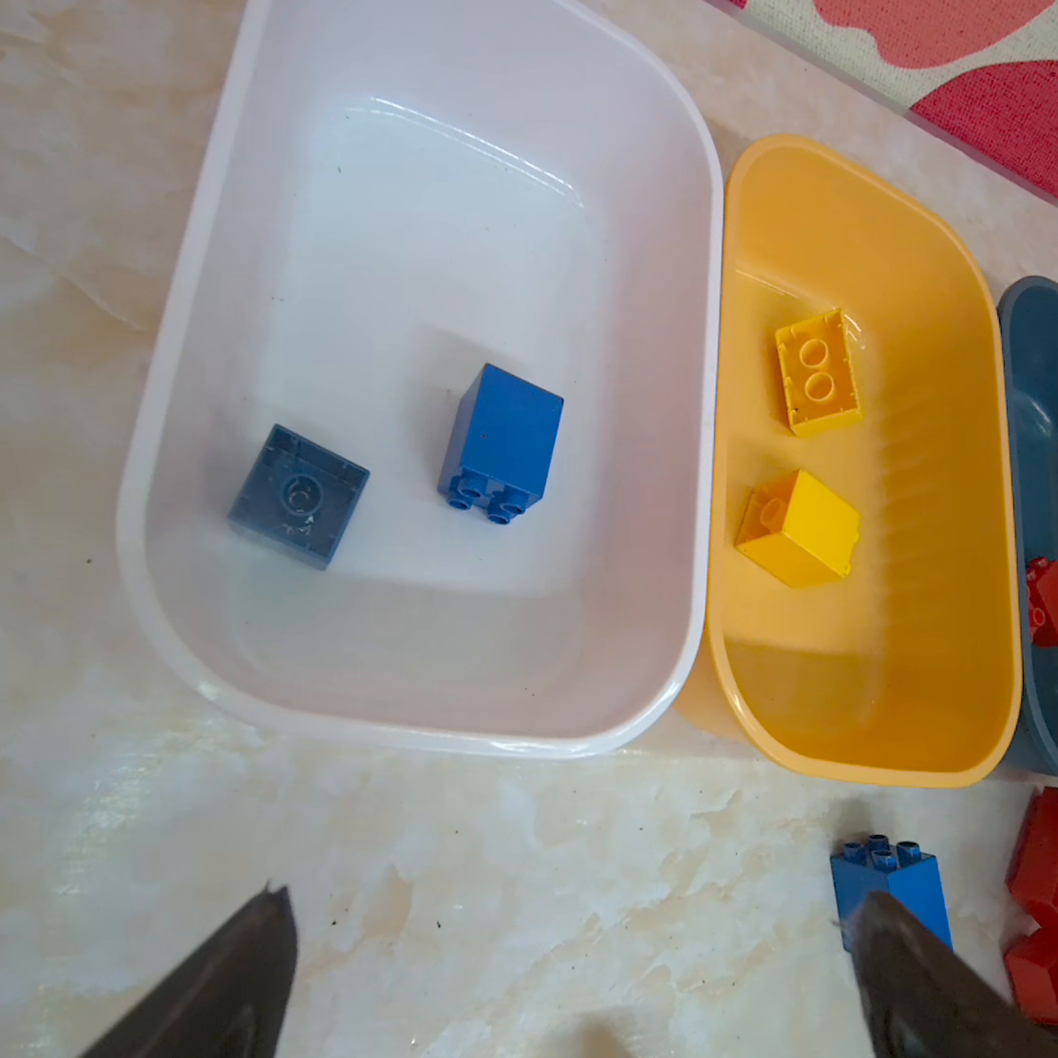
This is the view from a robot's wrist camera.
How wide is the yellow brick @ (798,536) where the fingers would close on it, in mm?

The yellow brick @ (798,536) measures 52 millimeters across.

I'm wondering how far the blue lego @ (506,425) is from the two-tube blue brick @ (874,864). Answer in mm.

The distance from the two-tube blue brick @ (874,864) to the blue lego @ (506,425) is 236 millimeters.

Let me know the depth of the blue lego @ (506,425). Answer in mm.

Looking through the camera, the blue lego @ (506,425) is about 226 millimeters away.

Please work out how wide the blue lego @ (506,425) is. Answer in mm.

Width-wise, the blue lego @ (506,425) comes in at 36 millimeters.

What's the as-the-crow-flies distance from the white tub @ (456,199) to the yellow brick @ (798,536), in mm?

Going straight from the white tub @ (456,199) to the yellow brick @ (798,536) covers 195 millimeters.

